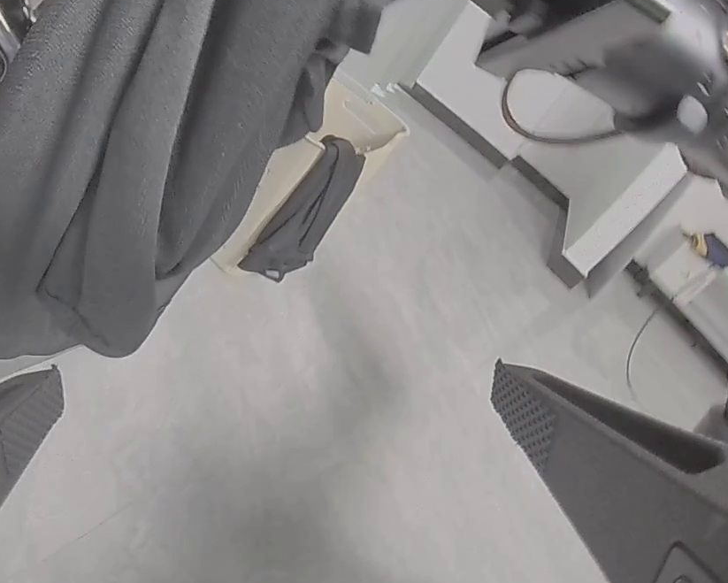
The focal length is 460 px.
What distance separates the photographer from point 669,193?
64.82 inches

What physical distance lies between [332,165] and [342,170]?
0.04 metres

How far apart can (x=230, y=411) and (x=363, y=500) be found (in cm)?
26.0

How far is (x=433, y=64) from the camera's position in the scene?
233.7 cm

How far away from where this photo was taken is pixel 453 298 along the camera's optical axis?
52.97 inches

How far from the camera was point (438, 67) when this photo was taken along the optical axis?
7.659 feet

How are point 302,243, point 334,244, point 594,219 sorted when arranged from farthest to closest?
point 594,219 → point 334,244 → point 302,243

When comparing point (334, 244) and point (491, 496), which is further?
point (334, 244)

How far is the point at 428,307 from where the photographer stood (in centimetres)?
123.2

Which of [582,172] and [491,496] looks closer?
[491,496]

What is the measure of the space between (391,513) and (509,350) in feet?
2.28

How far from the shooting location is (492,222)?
193.2 centimetres

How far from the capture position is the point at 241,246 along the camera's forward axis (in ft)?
2.60

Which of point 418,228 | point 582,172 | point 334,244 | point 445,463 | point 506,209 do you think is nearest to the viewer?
point 445,463

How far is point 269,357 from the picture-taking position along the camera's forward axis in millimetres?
826

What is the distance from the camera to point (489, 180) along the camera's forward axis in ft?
7.55

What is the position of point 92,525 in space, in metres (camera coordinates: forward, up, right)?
(0.496, -0.305, -0.304)

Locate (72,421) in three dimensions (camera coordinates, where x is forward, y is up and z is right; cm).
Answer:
(54.5, -19.5, -36.8)

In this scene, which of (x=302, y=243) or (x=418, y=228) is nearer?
(x=302, y=243)

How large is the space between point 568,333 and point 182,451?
142.0 centimetres

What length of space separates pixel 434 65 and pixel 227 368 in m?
2.17

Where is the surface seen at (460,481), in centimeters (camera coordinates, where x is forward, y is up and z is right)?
(91.9, -37.3, 19.1)

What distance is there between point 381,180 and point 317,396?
925 mm
